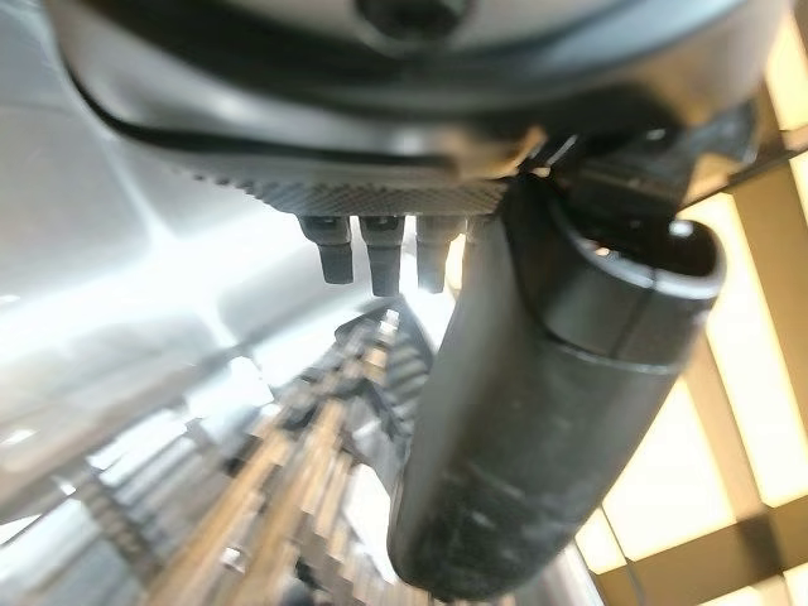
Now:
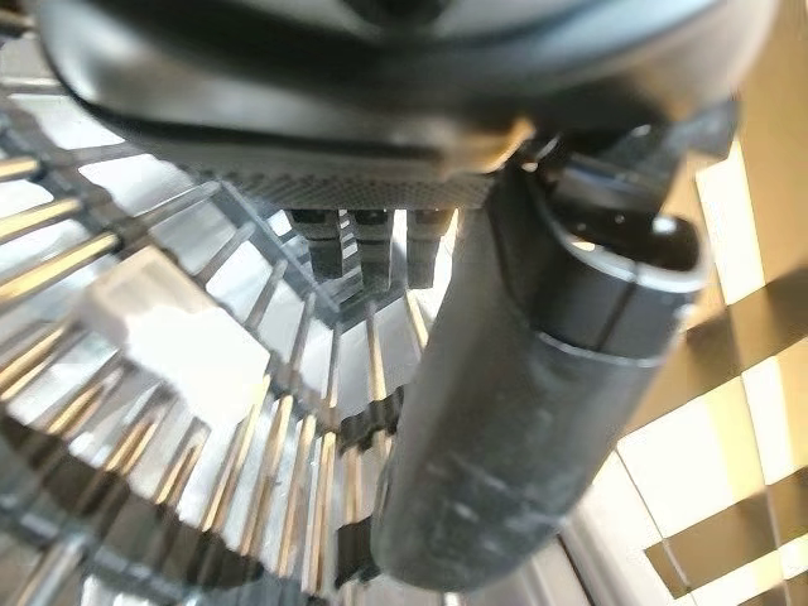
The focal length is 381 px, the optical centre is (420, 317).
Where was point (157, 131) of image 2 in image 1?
on the gripper
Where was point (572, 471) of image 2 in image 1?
on the gripper
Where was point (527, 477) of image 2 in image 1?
on the gripper
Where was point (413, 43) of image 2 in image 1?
on the gripper
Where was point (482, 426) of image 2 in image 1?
on the gripper
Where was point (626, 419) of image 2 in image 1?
on the gripper
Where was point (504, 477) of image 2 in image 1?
on the gripper
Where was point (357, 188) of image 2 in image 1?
on the gripper
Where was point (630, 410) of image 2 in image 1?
on the gripper
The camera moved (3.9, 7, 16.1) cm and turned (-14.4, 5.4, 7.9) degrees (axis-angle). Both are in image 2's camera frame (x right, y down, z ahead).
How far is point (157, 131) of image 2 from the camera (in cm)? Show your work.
In image 1: it moves with the camera, so can't triangulate
Estimated depth ~ 5.3 cm
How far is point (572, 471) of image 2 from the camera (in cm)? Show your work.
In image 1: it moves with the camera, so can't triangulate
Estimated depth ~ 6.9 cm
